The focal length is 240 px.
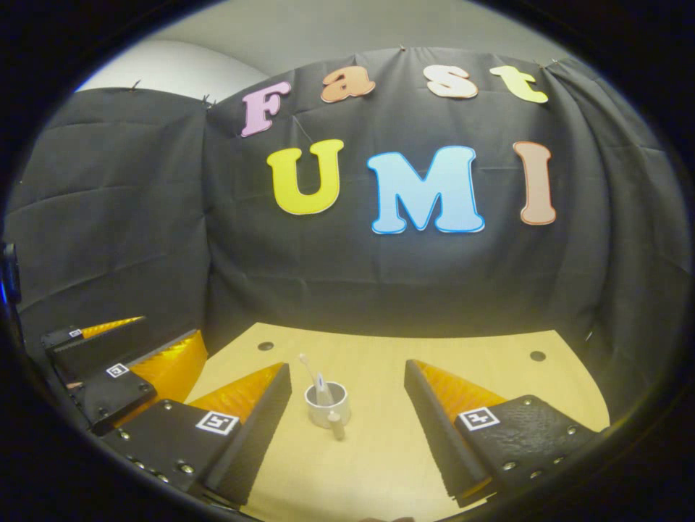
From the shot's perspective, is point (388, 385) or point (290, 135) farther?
point (290, 135)

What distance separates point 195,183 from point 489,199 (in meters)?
1.098

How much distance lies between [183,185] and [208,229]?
0.251 m

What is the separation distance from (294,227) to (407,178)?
1.255ft

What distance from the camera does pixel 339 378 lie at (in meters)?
0.480

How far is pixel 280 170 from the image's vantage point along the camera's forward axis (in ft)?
2.310

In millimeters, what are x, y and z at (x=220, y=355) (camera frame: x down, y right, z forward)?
(302, -362, 542)

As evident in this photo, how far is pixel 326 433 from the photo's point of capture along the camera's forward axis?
0.995 feet

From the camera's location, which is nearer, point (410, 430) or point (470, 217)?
point (410, 430)

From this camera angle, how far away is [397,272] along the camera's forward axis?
0.651m

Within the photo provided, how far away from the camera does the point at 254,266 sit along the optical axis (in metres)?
0.797

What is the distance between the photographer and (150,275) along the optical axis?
64.5cm

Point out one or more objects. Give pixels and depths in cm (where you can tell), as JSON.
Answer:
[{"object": "desktop", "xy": [462, 366], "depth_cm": 48.7}, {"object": "toothbrush", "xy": [316, 378]}, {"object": "cup", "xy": [321, 412], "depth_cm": 31.5}]

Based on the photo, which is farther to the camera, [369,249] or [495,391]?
[369,249]

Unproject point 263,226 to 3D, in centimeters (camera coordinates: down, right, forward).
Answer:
(-13.5, -29.0, 75.8)

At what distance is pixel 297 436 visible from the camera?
28.7 cm

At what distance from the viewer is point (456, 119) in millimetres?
532

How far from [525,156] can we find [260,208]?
2.964 ft
